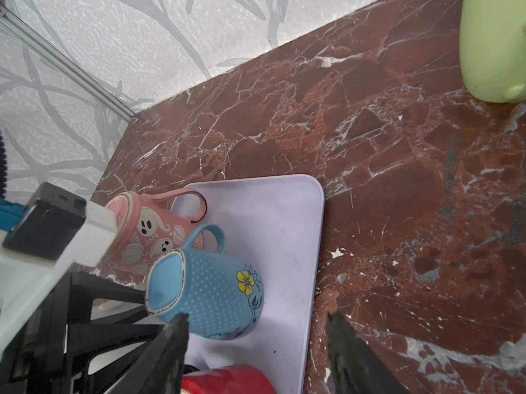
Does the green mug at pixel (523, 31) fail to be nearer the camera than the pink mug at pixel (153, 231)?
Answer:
No
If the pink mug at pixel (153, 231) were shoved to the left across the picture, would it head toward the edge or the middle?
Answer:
The edge
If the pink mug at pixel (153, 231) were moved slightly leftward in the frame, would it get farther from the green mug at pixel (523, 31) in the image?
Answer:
Yes
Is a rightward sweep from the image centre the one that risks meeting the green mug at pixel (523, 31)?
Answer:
Yes
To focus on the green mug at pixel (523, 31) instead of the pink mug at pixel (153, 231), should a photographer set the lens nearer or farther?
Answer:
Nearer
